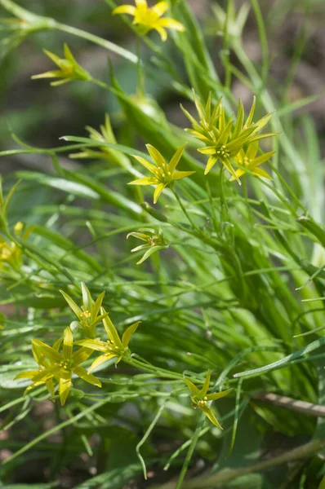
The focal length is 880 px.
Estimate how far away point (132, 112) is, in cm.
34.7
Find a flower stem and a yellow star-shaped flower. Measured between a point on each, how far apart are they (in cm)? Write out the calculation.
Flower stem: at (184, 210), depth: about 26.5 cm
Yellow star-shaped flower: at (161, 170), depth: about 26.7 cm
Gap in the image plane: about 1.4 cm
Depth gap = 26.7 - 26.5 = 0.2 cm
Total distance = sqrt(gap in the image plane^2 + depth gap^2) = sqrt(1.4^2 + 0.2^2) = 1.4 cm
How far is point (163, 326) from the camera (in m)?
0.34
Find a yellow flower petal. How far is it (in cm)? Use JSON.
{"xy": [68, 342], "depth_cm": 25.9}
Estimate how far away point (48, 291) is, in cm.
32.6
